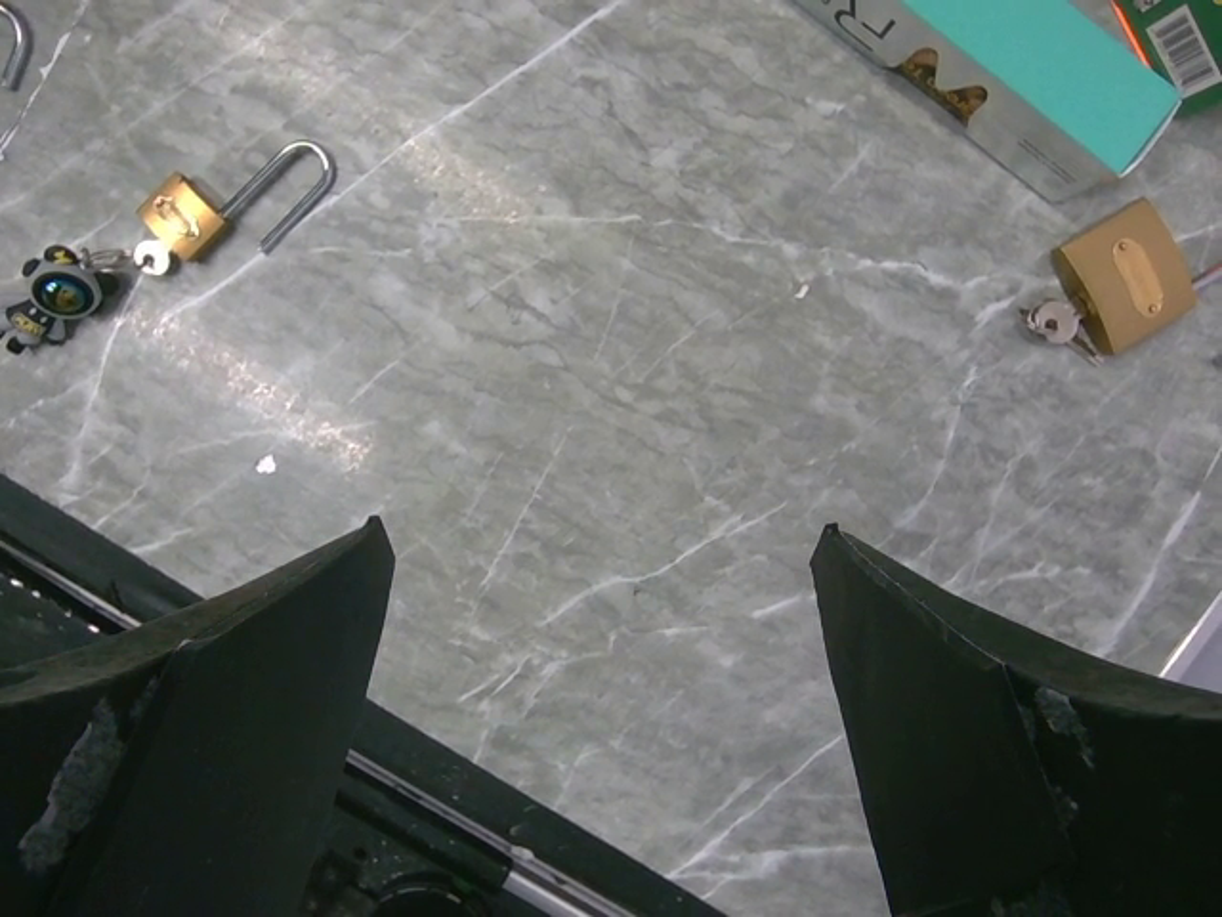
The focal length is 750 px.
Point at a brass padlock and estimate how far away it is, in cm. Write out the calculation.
Pixel: (1121, 268)
Opposite edges: (1094, 224), (1156, 329)
Size in the image = sqrt((1156 - 1094)^2 + (329 - 224)^2) = 122 px
Real size: about 5.7 cm
Distance = focal length * real size / size in the image = 750 * 5.7 / 122 = 35.0 cm
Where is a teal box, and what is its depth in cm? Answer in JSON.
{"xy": [1041, 86], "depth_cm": 29.7}
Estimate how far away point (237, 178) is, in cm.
33.9
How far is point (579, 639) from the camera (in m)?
0.37
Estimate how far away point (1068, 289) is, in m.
0.35
